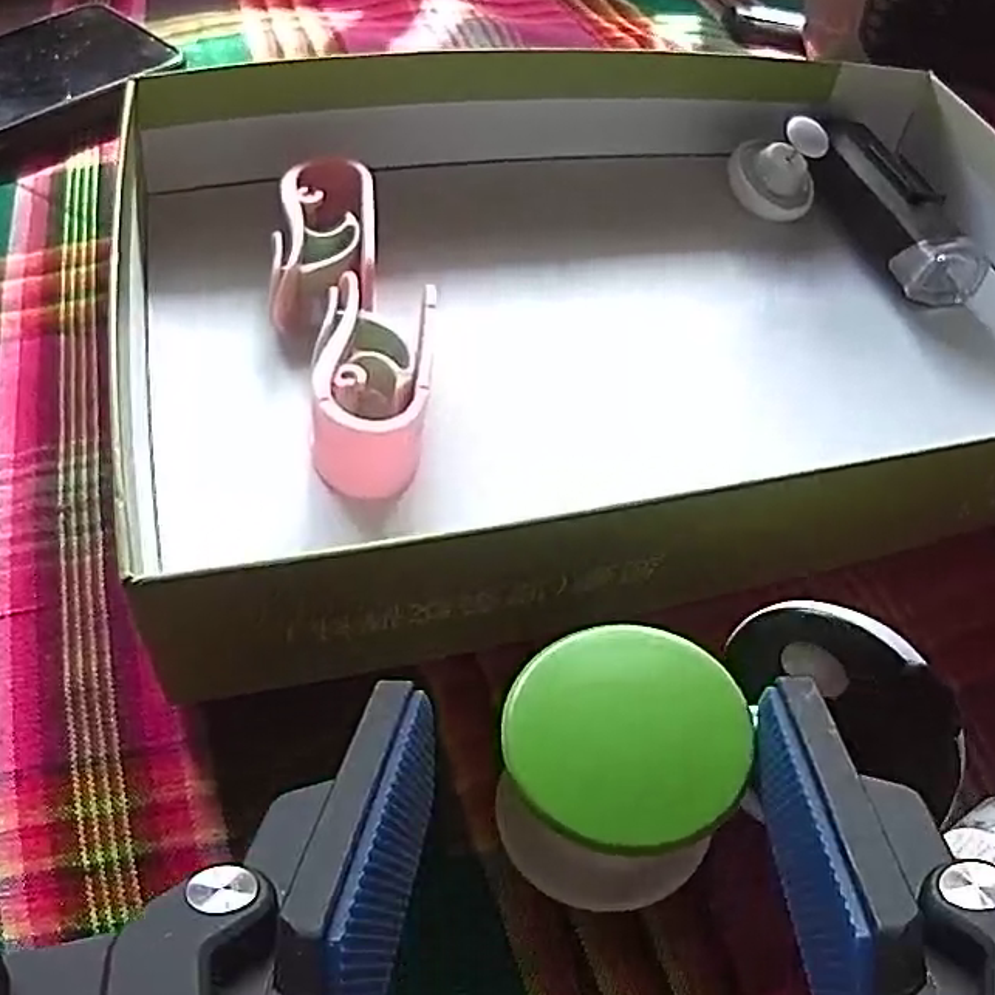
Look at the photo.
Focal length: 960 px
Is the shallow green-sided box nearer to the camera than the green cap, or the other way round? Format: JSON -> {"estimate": "green cap"}
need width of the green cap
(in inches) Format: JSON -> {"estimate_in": 1.2}
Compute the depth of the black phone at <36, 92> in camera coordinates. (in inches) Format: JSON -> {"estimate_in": 9.2}
